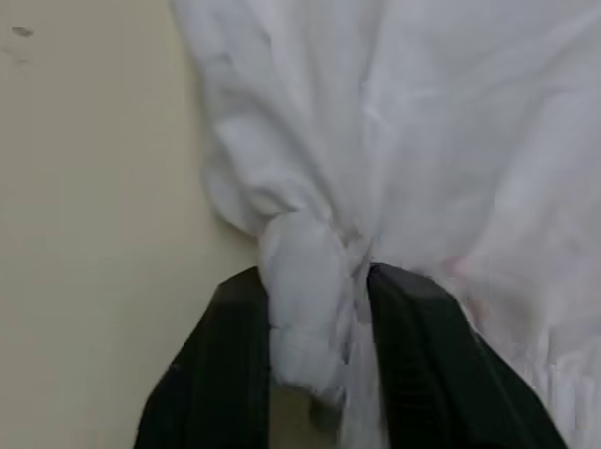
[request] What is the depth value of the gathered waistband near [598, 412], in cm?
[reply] 9.7 cm.
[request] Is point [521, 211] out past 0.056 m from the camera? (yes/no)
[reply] Yes.
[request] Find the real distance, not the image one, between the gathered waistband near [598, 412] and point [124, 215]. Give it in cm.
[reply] 9.4 cm.
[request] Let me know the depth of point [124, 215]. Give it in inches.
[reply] 4.1 in.
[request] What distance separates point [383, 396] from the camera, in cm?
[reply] 7.7 cm.
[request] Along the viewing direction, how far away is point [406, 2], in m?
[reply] 0.120 m.
